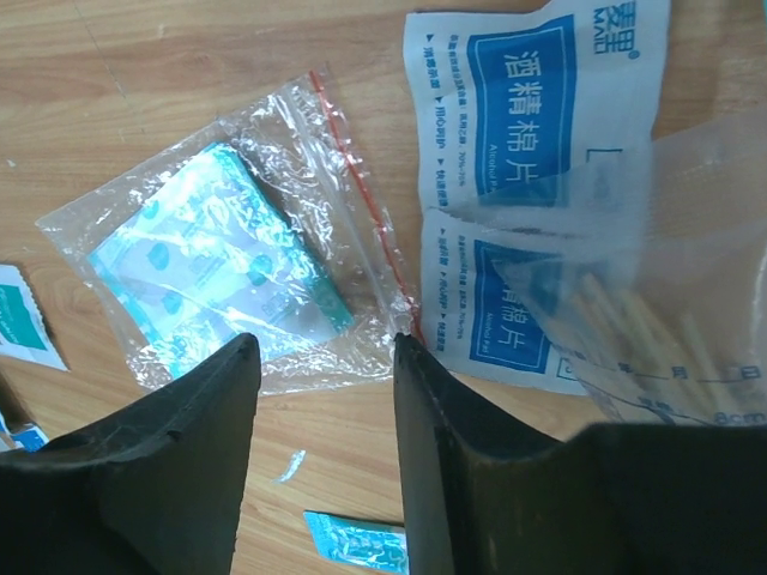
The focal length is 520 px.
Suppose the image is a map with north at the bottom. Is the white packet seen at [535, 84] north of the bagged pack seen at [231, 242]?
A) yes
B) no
B

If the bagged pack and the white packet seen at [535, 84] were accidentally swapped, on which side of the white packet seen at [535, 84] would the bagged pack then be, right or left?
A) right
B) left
A

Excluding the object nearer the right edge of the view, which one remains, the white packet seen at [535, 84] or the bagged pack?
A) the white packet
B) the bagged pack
B

